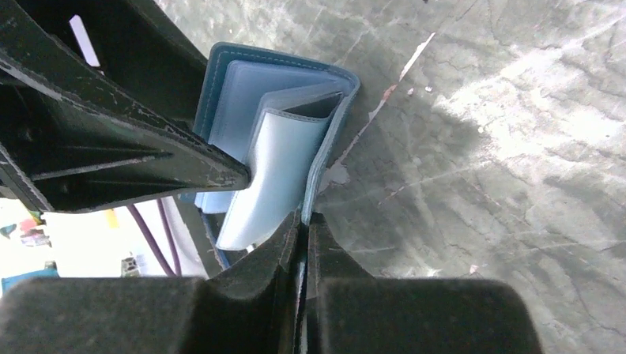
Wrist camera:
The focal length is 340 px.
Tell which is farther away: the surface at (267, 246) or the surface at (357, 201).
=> The surface at (357, 201).
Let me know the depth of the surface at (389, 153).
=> 169 mm.
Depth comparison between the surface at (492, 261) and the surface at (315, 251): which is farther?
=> The surface at (492, 261).
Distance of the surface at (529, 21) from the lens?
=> 113 mm.
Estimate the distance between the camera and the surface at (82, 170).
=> 131 mm.
